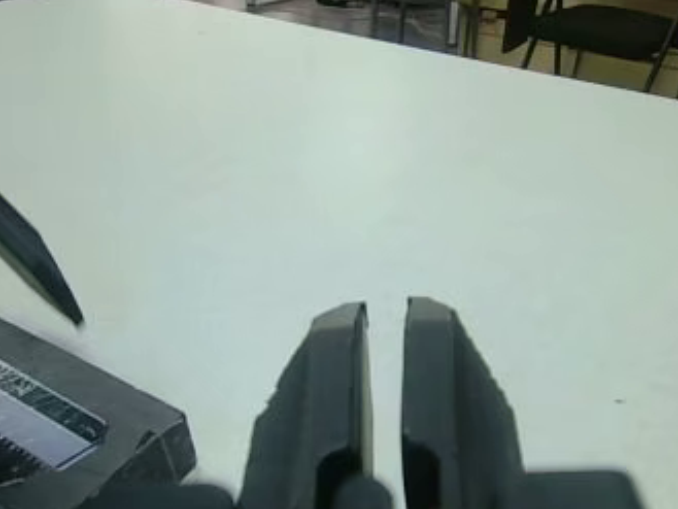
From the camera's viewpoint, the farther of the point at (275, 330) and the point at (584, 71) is the point at (584, 71).
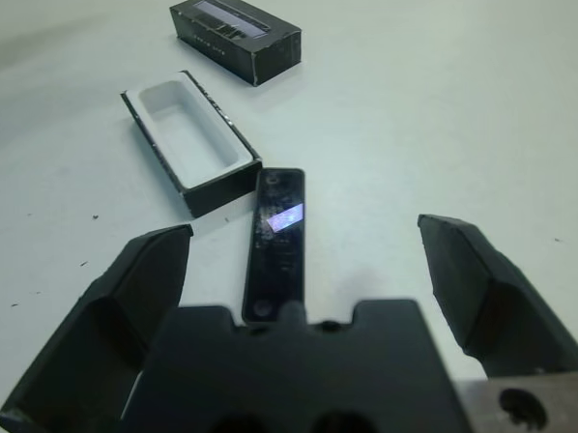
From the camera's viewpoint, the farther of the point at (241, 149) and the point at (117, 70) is the point at (117, 70).
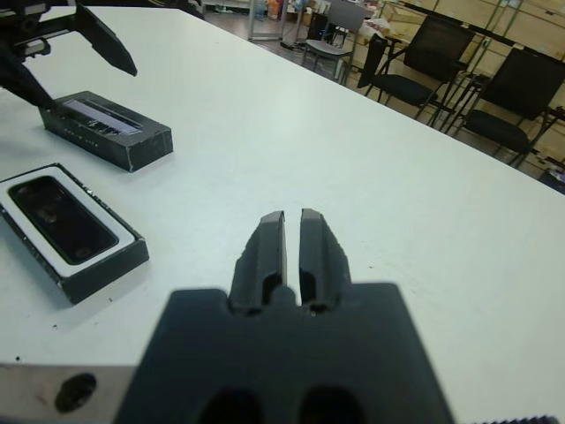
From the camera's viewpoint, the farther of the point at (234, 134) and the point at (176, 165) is the point at (234, 134).
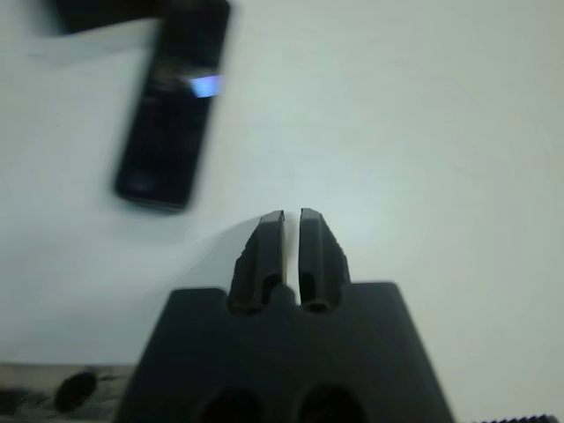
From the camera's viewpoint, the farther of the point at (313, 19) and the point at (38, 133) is the point at (313, 19).
